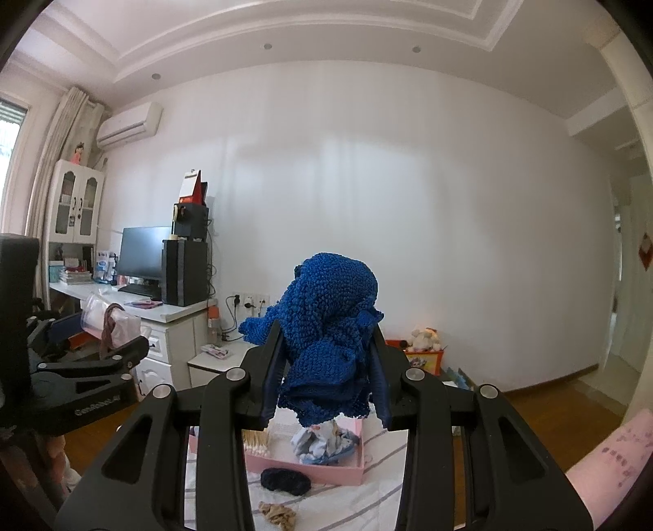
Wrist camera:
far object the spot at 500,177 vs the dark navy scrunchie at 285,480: spot at 500,177
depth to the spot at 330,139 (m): 1.64
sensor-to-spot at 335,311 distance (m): 0.10
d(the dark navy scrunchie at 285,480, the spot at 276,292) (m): 1.46
